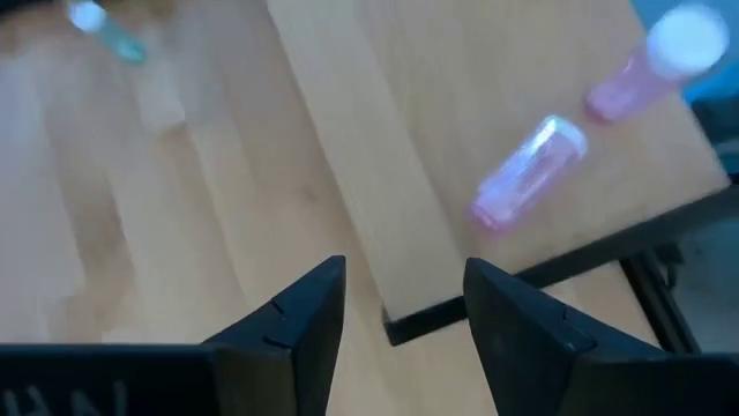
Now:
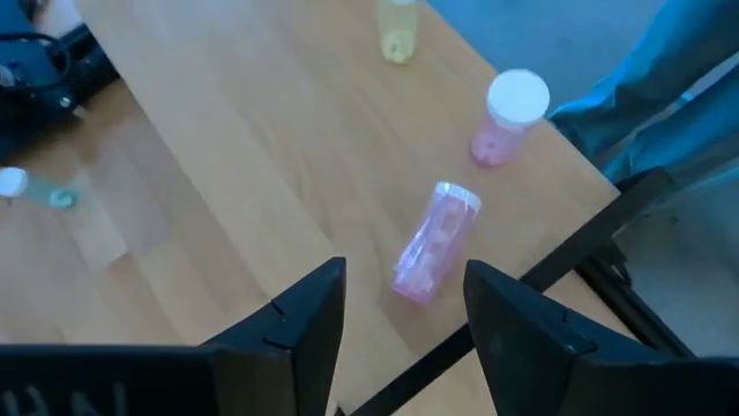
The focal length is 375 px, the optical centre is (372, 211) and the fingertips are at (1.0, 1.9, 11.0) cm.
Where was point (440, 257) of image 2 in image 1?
[527, 192]
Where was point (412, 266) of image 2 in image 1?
[494, 194]
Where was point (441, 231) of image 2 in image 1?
[537, 167]
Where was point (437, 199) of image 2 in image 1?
[543, 133]
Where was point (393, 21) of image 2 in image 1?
out of view
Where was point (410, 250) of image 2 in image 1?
[498, 177]
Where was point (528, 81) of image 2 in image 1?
[705, 22]
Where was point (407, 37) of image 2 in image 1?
out of view
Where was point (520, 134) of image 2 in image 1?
[669, 84]
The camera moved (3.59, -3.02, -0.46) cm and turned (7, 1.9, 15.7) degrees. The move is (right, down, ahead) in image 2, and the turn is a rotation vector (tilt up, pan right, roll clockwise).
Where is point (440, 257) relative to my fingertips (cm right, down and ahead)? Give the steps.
Match in image 1: (527, 192)
Lens distortion: small
With the camera's turn undone = (527, 192) rotated by (-7, -1.9, -15.7) degrees = (507, 198)
Disparity in x = 507 − 440 = 67 px
Pixels from centre = 507 − 372 = 135 px
Depth = (focal length × move right − pixels from centre × move ahead) ÷ disparity = (375 × 3.59 − 135 × (-0.46)) ÷ 67 = (1346.25 − (-62.1)) ÷ 67 = 1408.35 ÷ 67 = 21.0 cm
Right of the camera = (x − centre x) × depth ÷ focal length = (440 − 372) × 21.0 ÷ 375 = 3.8 cm
Down from the camera = (y − centre y) × depth ÷ focal length = (257 − 211) × 21.0 ÷ 375 = 2.6 cm
From the fingertips = (right, down, depth) − fingertips = (3.8, 2.6, 21.0) − (1.0, 1.9, 11.0) = (2.8, 0.7, 10.0) cm
Between the fingers? no
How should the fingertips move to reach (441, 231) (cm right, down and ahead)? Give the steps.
Match in image 1: (537, 167)
Lens distortion: small
With the camera's turn undone = (537, 167) rotated by (-7, -1.9, -15.7) degrees = (509, 173)
Disparity in x = 509 − 441 = 68 px
Pixels from centre = 509 − 372 = 137 px
Depth = (focal length × move right − pixels from centre × move ahead) ÷ disparity = (375 × 3.59 − 137 × (-0.46)) ÷ 68 = (1346.25 − (-63.02)) ÷ 68 = 1409.27 ÷ 68 = 20.7 cm
Right of the camera = (x − centre x) × depth ÷ focal length = (441 − 372) × 20.7 ÷ 375 = 3.8 cm
Down from the camera = (y − centre y) × depth ÷ focal length = (231 − 211) × 20.7 ÷ 375 = 1.1 cm
From the fingertips = (right, down, depth) − fingertips = (3.8, 1.1, 20.7) − (1.0, 1.9, 11.0) = (2.8, -0.8, 9.7) cm
Between the fingers? no
